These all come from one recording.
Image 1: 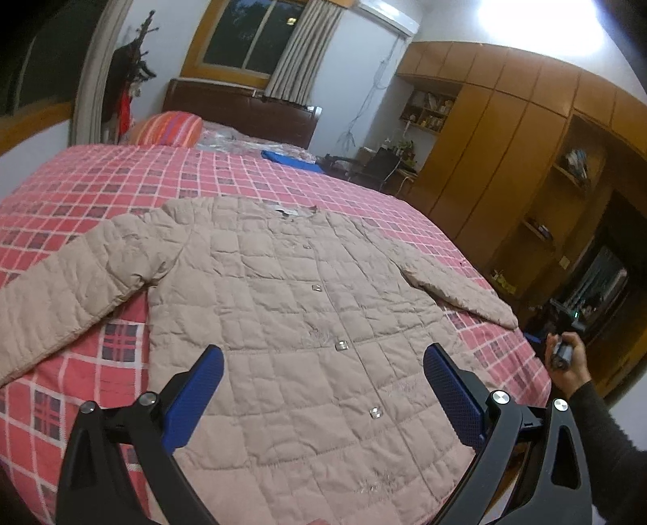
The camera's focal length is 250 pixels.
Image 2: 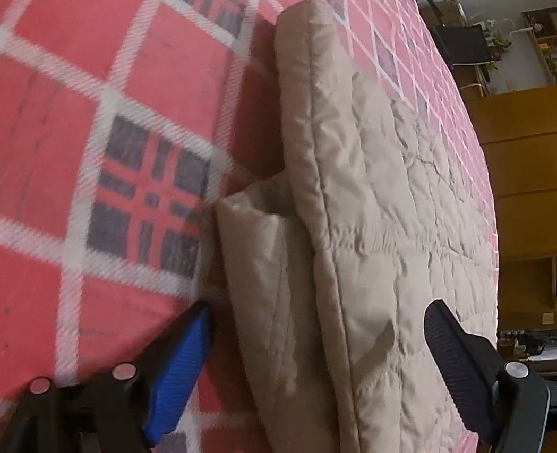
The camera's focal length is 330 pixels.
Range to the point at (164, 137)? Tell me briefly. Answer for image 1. Approximately 41.1in.
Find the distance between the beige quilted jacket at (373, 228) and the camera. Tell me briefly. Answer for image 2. Estimated at 4.7in.
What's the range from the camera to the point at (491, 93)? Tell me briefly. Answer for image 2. Roughly 79.7in.
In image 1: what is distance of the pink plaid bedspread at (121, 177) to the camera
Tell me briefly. I'd estimate 15.6in.
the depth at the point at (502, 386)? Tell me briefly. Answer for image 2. I'd estimate 2.4in.
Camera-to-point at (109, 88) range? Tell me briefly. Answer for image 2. The camera is 3.1in from the point at (109, 88).
